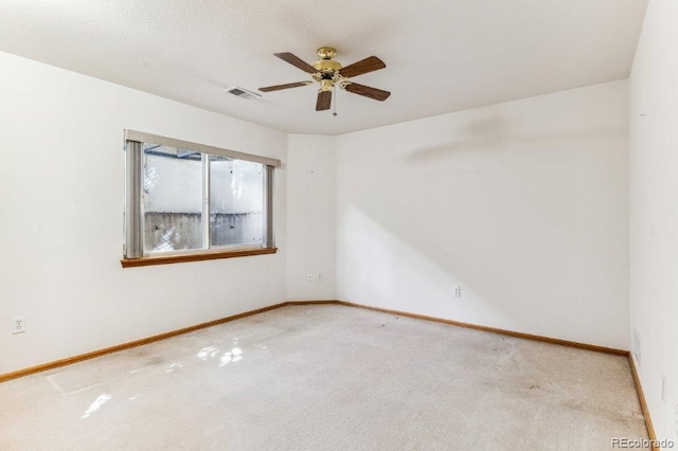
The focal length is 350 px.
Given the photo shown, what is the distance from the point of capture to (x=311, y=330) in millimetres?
3771

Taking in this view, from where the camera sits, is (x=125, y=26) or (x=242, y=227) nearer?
(x=125, y=26)

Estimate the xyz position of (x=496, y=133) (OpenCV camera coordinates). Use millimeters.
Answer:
(1691, -985, 3730)

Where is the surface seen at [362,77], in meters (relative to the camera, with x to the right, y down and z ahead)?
(0.21, -1.27, 2.99)

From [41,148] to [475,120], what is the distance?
4099mm

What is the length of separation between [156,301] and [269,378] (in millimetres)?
1664

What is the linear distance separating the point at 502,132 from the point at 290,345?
309 cm

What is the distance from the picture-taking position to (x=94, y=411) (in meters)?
2.16

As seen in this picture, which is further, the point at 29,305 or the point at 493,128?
the point at 493,128

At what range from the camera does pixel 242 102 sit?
144 inches

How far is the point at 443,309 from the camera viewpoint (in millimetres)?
4102

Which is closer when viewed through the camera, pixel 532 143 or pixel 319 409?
pixel 319 409

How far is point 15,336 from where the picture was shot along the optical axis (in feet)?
8.82

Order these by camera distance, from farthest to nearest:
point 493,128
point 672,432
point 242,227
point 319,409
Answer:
point 242,227
point 493,128
point 319,409
point 672,432

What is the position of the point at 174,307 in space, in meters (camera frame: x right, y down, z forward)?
(-1.75, 0.87, 3.68)

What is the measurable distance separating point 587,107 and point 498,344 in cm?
237

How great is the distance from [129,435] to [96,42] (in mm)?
2583

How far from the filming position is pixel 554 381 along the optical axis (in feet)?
8.44

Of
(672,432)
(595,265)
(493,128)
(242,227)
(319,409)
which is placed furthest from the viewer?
(242,227)

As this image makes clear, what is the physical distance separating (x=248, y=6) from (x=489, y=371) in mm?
3084

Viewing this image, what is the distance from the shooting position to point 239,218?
4.57 metres

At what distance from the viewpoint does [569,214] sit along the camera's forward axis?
3309 mm

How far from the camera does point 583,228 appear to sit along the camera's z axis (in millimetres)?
3240
